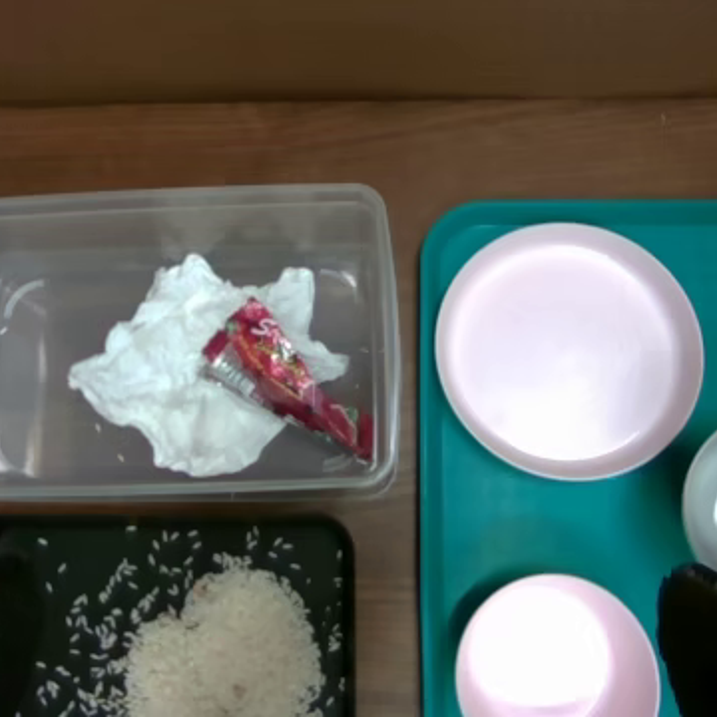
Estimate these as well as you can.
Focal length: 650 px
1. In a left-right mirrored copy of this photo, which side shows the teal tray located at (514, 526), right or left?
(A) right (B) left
(B)
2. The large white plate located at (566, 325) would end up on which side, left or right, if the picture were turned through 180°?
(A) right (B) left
(B)
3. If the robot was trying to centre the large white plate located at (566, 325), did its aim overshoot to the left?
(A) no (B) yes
(B)
